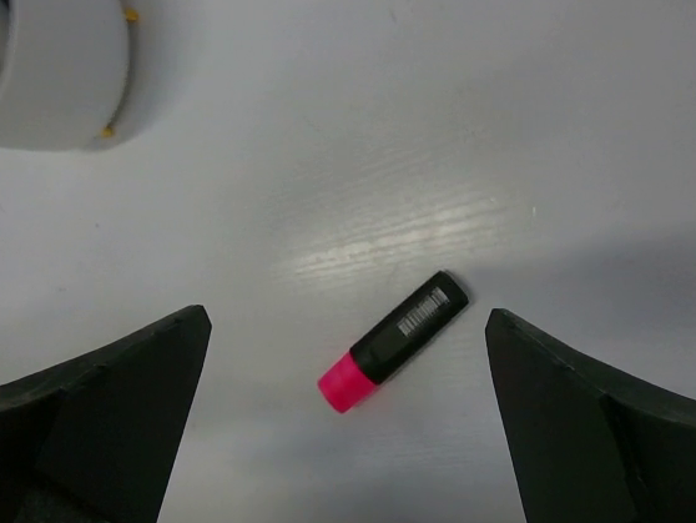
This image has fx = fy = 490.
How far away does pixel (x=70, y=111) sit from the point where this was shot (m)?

0.33 m

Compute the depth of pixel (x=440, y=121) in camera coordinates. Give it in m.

0.27 m

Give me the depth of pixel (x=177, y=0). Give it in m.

0.35 m

